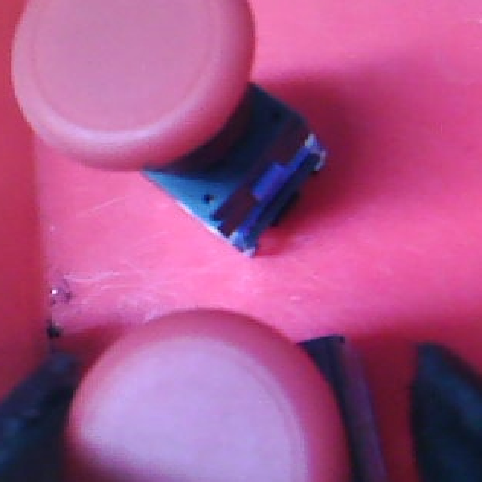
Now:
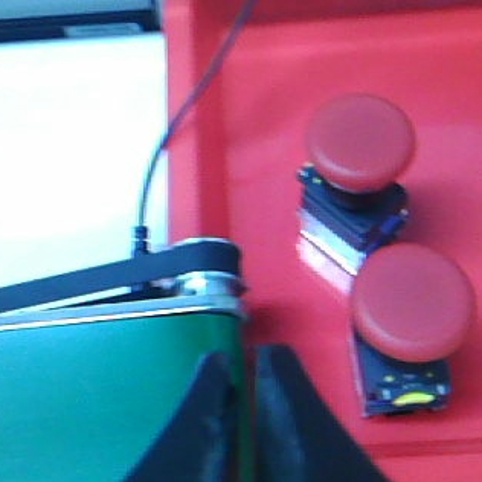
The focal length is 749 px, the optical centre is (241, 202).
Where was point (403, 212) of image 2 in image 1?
[309, 145]
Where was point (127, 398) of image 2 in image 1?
out of view
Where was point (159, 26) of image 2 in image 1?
out of view
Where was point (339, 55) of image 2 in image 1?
out of view
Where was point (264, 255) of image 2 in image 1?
[103, 228]
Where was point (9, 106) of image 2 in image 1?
out of view
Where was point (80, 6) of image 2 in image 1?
out of view
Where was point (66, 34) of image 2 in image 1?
out of view
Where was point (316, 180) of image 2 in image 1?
hidden
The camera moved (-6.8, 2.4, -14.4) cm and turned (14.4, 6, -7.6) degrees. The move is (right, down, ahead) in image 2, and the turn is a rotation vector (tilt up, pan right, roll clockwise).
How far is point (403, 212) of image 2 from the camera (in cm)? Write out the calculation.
Match in image 1: (309, 145)
Lens distortion: small
With the camera's turn undone = (309, 145) rotated by (-14.4, -6, 7.6) degrees = (225, 339)
Shift in x = 225 - 403 = -178 px
Pixels from centre = 225 - 241 = -16 px
Depth = (focal length * move right - pixels from centre * move ahead) / shift = (749 * (-6.8) - (-16) * (-14.4)) / (-178) = (-5093.2 - 230.4) / (-178) = -5323.6 / (-178) = 29.9 cm
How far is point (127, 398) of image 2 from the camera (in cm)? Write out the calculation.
Match in image 1: out of view, so can't triangulate
Depth by eye ≈ 22.5 cm
